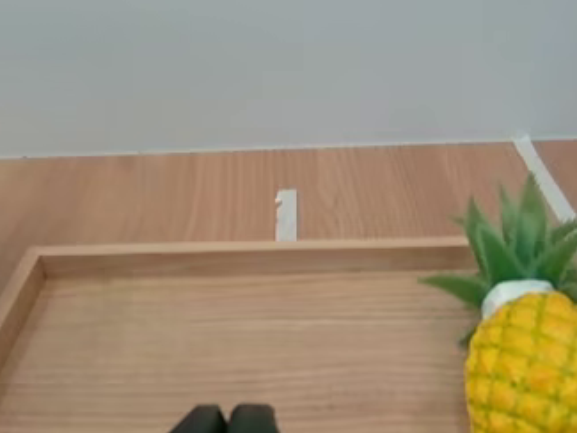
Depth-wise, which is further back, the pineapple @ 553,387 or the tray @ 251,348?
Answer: the tray
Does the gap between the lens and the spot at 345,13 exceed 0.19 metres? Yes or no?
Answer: yes
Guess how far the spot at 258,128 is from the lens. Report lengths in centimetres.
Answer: roughly 47.9 centimetres
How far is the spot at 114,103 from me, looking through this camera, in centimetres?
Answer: roughly 47.0 centimetres
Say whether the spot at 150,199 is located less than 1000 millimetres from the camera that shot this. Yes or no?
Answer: yes
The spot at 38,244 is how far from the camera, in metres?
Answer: roughly 0.400 metres
